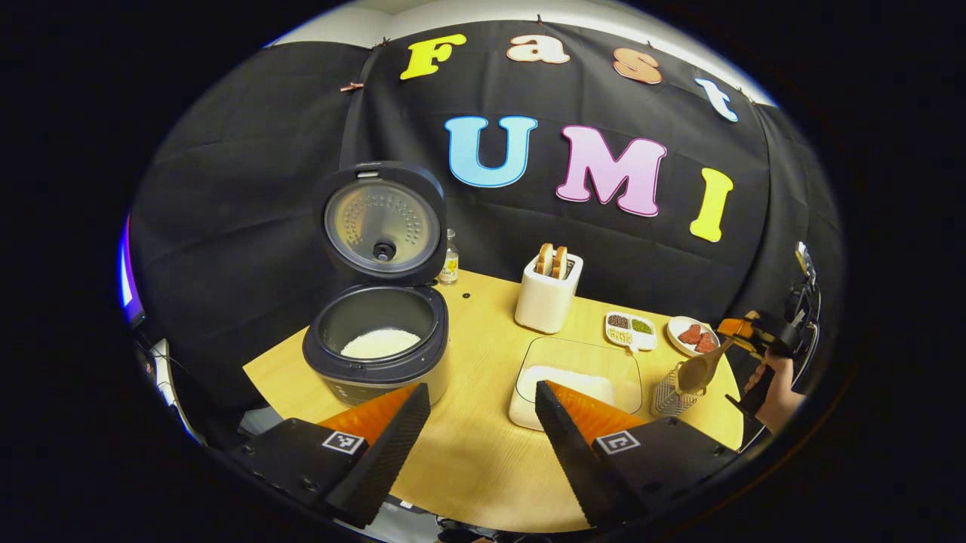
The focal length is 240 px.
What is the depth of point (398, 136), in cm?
78.7
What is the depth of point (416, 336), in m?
0.47
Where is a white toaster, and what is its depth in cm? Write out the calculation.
Pixel: (549, 293)
Edges: (521, 283), (573, 297)
Span in the image = sqrt((573 - 521)^2 + (297 - 283)^2) = 54 px
Physical span ≈ 12.9 cm
Distance from the camera = focal length * physical span / span in the image = 240 * 12.9 / 54 = 57.3 cm
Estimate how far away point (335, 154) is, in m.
0.80
